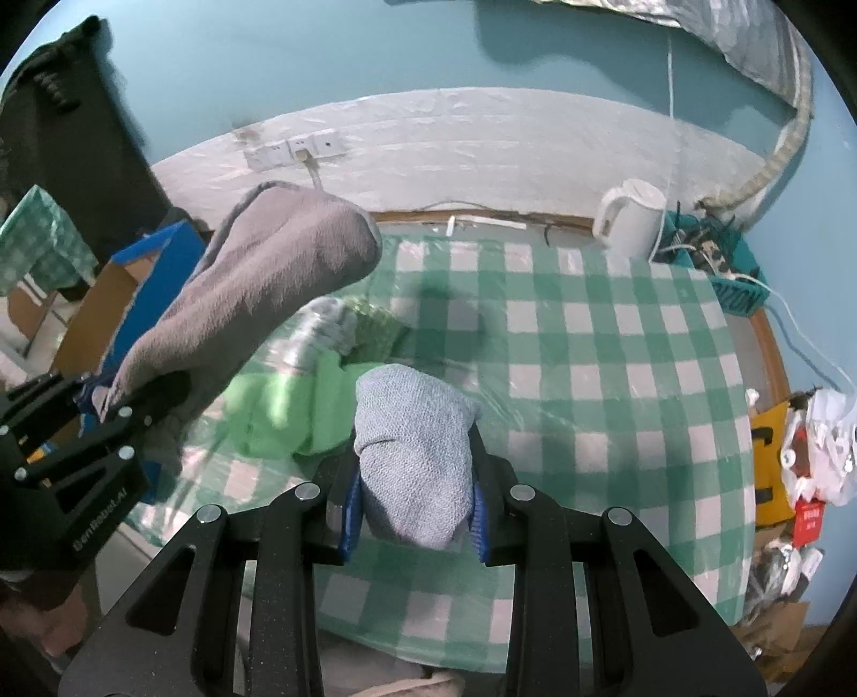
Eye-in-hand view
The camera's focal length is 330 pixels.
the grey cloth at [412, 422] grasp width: 3cm.
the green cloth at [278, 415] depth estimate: 25cm.
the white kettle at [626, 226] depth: 63cm.
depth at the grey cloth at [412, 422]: 10cm.
